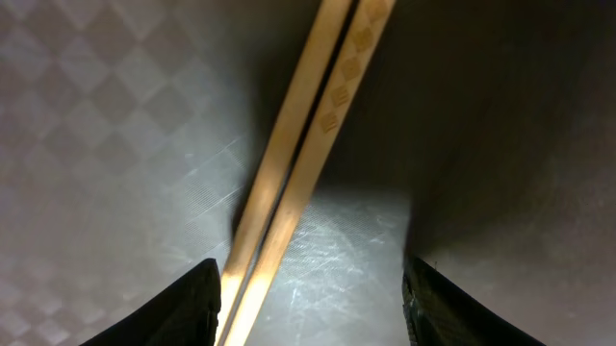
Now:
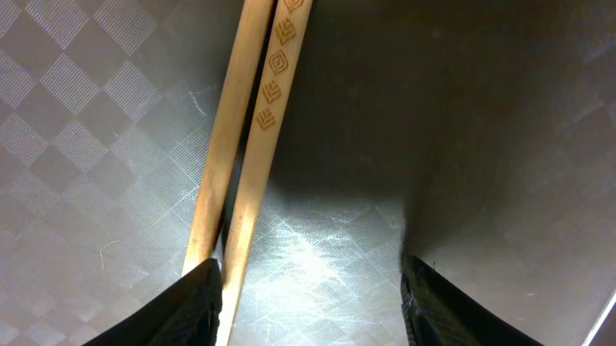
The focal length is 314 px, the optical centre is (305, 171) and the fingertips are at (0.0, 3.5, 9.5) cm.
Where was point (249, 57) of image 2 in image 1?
[320, 61]
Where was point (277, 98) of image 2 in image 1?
[344, 102]
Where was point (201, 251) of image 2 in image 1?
[249, 242]
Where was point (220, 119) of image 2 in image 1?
[284, 119]
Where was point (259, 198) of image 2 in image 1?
[305, 197]
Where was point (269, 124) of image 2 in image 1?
[331, 127]
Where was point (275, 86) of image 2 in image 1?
[344, 91]
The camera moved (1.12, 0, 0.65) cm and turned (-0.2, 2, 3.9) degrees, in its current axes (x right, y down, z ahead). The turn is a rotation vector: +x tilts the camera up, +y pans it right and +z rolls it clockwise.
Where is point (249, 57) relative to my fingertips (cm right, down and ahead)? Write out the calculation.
Match in image 1: (320, 61)
Lens distortion: small
Corrected for the turn = (320, 61) rotated by (0.2, -2, -3.9) degrees = (301, 59)
Disparity in x = 301 - 249 = 52 px
Pixels from centre = 301 - 305 = -4 px
Depth = (focal length * move right - pixels from centre * move ahead) / disparity = (314 * 1.12 - (-4) * 0.65) / 52 = (351.68 - (-2.6)) / 52 = 354.28 / 52 = 6.8 cm
Right of the camera = (x - centre x) * depth / focal length = (249 - 305) * 6.8 / 314 = -1.2 cm
Down from the camera = (y - centre y) * depth / focal length = (57 - 171) * 6.8 / 314 = -2.5 cm
From the fingertips = (right, down, depth) - fingertips = (-1.2, -2.5, 6.8) - (0.0, 3.5, 9.5) = (-1.2, -6.0, -2.7) cm
Between the fingers? no
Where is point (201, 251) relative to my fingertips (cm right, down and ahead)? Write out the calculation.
Match in image 1: (249, 242)
Lens distortion: small
Corrected for the turn = (249, 242) rotated by (0.2, -2, -3.9) degrees = (243, 245)
Disparity in x = 243 - 201 = 42 px
Pixels from centre = 243 - 305 = -62 px
Depth = (focal length * move right - pixels from centre * move ahead) / disparity = (314 * 1.12 - (-62) * 0.65) / 42 = (351.68 - (-40.3)) / 42 = 391.98 / 42 = 9.3 cm
Right of the camera = (x - centre x) * depth / focal length = (201 - 305) * 9.3 / 314 = -3.1 cm
Down from the camera = (y - centre y) * depth / focal length = (251 - 171) * 9.3 / 314 = 2.4 cm
From the fingertips = (right, down, depth) - fingertips = (-3.1, 2.4, 9.3) - (0.0, 3.5, 9.5) = (-3.1, -1.1, -0.2) cm
Between the fingers? maybe
